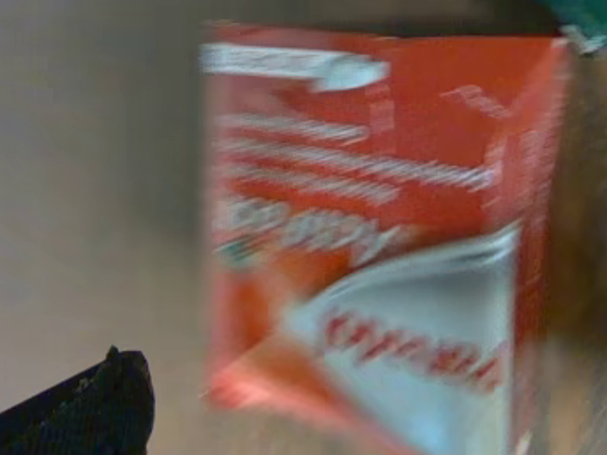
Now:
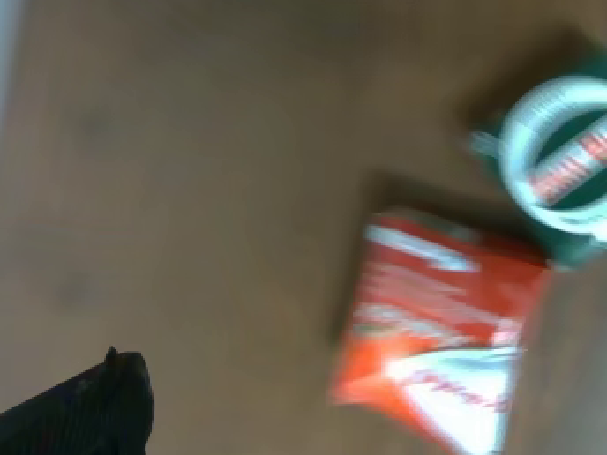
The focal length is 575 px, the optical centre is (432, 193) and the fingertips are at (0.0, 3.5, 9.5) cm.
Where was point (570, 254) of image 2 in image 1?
[604, 2]
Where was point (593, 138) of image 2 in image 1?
out of view
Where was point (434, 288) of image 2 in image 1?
[322, 138]
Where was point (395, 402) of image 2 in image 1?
[313, 392]
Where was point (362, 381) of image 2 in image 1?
[246, 361]
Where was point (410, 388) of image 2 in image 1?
[328, 361]
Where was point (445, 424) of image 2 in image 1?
[407, 424]
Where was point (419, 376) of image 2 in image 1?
[338, 332]
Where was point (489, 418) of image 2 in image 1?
[486, 401]
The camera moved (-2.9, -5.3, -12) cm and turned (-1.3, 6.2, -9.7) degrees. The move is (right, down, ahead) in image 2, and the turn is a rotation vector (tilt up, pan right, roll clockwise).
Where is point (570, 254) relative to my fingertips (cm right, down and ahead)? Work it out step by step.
Same point in image 1: (604, 2)
Lens distortion: small
Without the rotation = (604, 2) rotated by (1.3, -6.2, 9.7) degrees = (569, 19)
Disparity in y = 19 − 254 = -235 px
Pixels from centre = 19 − 193 = -174 px
Depth = (focal length × move down − pixels from centre × move ahead) ÷ disparity = (575 × (-5.3) − (-174) × (-12)) ÷ (-235) = (-3047.5 − 2088) ÷ (-235) = -5135.5 ÷ (-235) = 21.9 cm
Right of the camera = (x − centre x) × depth ÷ focal length = (570 − 432) × 21.9 ÷ 575 = 5.3 cm
Down from the camera = (y − centre y) × depth ÷ focal length = (254 − 193) × 21.9 ÷ 575 = 2.3 cm
From the fingertips = (right, down, depth) − fingertips = (5.3, 2.3, 21.9) − (0.0, 3.5, 9.5) = (5.3, -1.2, 12.4) cm
Between the fingers? no
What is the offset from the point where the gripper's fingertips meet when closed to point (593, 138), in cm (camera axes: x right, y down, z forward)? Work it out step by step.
Same point in image 1: out of view, so can't triangulate
Depth ≈ 20.8 cm
Right of the camera = (x − centre x) × depth ÷ focal length = (593 − 432) × 20.8 ÷ 575 = 5.8 cm
Down from the camera = (y − centre y) × depth ÷ focal length = (138 − 193) × 20.8 ÷ 575 = -2.0 cm
From the fingertips = (right, down, depth) − fingertips = (5.8, -2.0, 20.8) − (0.0, 3.5, 9.5) = (5.8, -5.5, 11.3) cm
Between the fingers? no
